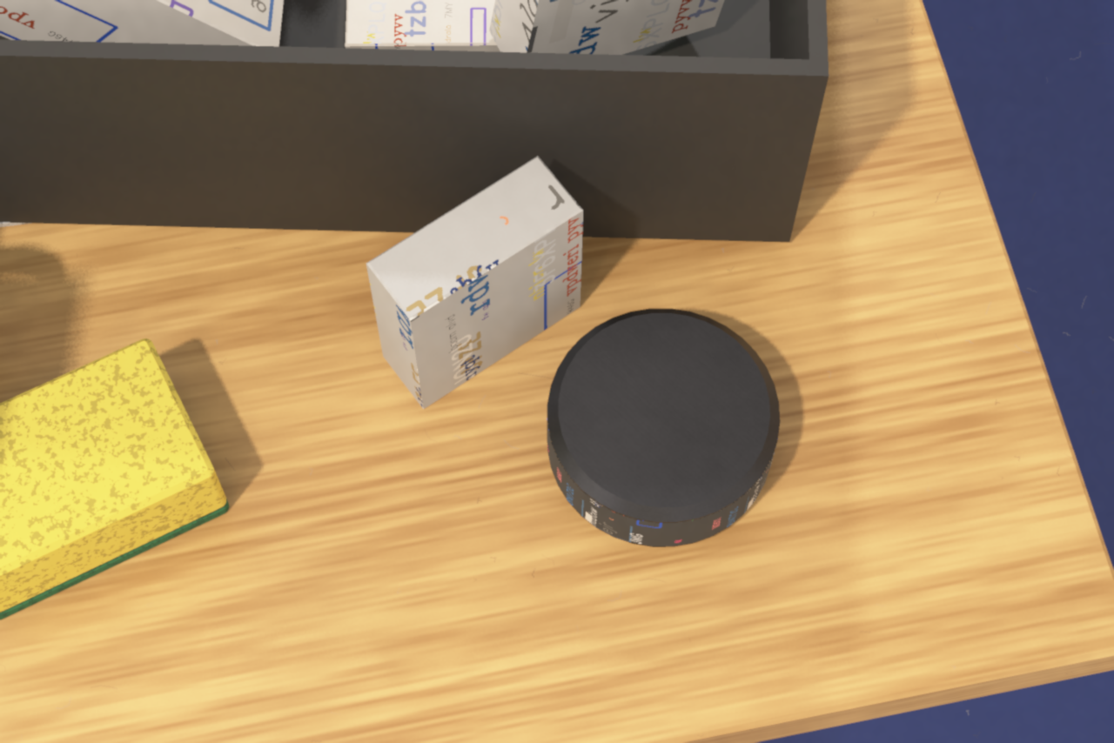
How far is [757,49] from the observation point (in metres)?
0.81

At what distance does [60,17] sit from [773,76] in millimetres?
268

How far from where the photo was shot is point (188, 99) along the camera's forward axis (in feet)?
2.29

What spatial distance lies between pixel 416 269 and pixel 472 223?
2.6 centimetres

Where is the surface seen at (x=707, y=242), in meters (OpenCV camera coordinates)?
(0.060, -0.051, 0.784)

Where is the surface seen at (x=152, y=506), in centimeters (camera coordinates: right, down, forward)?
(-14.3, 4.8, 69.9)

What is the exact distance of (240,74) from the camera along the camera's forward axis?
681mm

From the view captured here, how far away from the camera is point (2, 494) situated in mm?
696

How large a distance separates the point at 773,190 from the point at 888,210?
0.225ft

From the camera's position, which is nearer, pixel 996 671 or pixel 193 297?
pixel 996 671

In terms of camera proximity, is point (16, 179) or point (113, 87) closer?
point (113, 87)

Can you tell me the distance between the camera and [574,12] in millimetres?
743

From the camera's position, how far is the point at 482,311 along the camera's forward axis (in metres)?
0.71

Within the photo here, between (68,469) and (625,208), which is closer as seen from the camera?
(68,469)

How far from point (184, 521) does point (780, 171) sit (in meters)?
0.25

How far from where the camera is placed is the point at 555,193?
27.65 inches

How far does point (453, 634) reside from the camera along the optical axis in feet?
2.35
